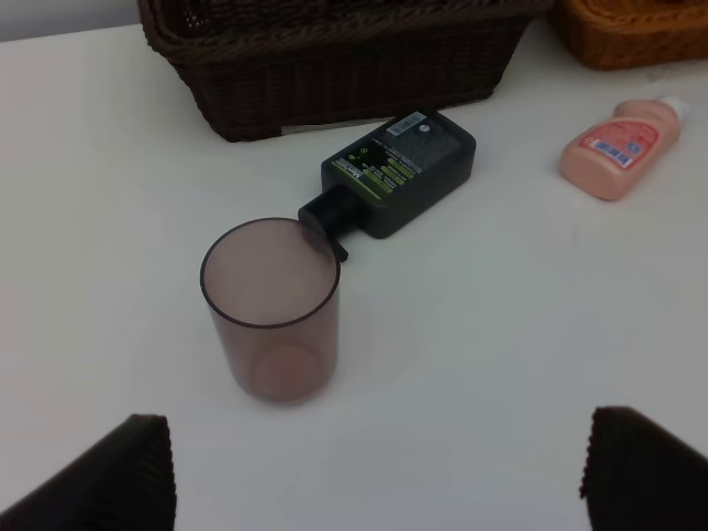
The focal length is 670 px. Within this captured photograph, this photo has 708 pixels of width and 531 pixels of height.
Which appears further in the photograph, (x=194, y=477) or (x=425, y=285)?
(x=425, y=285)

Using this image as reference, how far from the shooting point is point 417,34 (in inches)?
18.80

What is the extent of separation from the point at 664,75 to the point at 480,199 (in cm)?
23.1

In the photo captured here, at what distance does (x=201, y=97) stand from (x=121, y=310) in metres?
0.167

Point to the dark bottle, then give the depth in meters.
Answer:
[397, 173], 0.456 meters

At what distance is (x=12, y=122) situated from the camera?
21.48 inches

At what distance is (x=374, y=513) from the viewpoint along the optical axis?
35.4 cm

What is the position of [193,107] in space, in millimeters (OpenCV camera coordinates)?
(-139, -135, 560)

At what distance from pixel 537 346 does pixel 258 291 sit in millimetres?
176

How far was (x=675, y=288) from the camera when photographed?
44.8 cm

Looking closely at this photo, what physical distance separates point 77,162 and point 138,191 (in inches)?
2.38

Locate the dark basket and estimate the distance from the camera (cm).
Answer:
(333,77), 49.6 cm

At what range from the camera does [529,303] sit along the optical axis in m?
0.440

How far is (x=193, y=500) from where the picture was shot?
1.176ft

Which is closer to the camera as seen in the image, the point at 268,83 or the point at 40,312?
the point at 40,312

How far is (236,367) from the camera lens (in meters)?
0.369

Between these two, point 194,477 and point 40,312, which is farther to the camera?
point 40,312

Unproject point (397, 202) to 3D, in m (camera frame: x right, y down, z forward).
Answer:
(0.025, -0.045, 0.447)

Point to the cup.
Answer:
(270, 316)

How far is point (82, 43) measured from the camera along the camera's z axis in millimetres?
612
